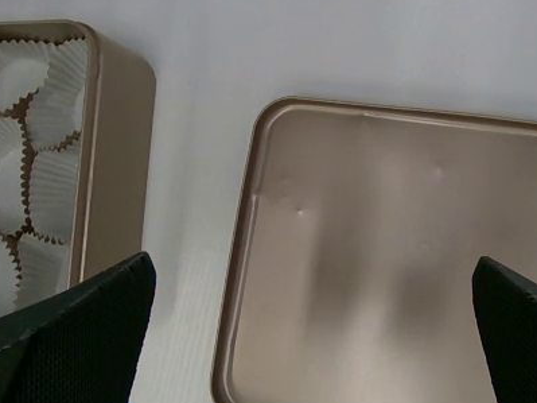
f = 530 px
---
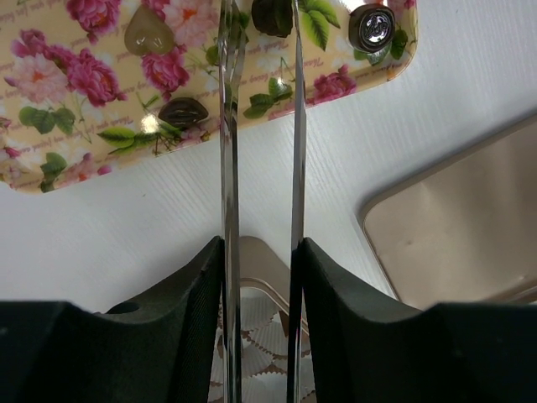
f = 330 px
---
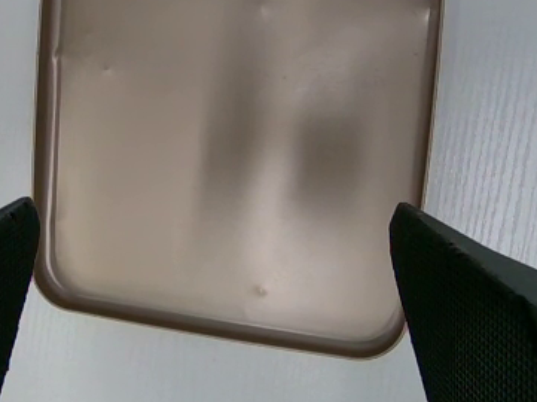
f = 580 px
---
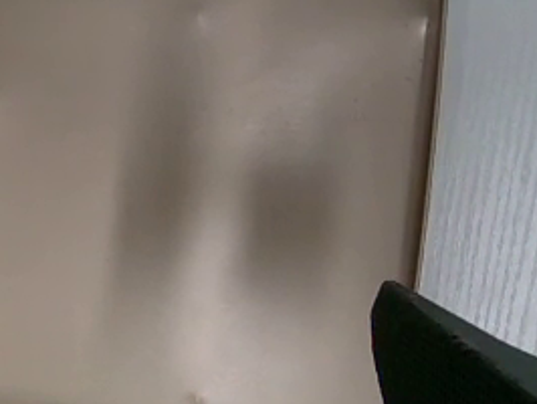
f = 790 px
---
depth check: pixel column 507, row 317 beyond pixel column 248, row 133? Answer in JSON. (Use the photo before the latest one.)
{"result": false}
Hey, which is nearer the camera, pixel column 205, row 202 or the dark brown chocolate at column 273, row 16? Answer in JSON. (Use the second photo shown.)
{"result": "dark brown chocolate at column 273, row 16"}
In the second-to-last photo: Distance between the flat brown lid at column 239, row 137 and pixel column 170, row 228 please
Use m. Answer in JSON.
{"result_m": 0.058}
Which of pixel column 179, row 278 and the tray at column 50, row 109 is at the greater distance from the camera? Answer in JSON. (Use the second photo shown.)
{"result": "tray at column 50, row 109"}
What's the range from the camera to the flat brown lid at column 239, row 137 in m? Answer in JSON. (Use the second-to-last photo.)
{"result_m": 0.274}
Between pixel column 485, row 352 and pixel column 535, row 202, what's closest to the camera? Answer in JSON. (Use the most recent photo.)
{"result": "pixel column 485, row 352"}
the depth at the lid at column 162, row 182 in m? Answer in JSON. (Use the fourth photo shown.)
{"result_m": 0.273}
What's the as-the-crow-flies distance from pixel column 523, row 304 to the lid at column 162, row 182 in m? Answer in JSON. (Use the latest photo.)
{"result_m": 0.124}
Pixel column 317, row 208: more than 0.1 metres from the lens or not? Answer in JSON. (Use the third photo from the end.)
{"result": true}
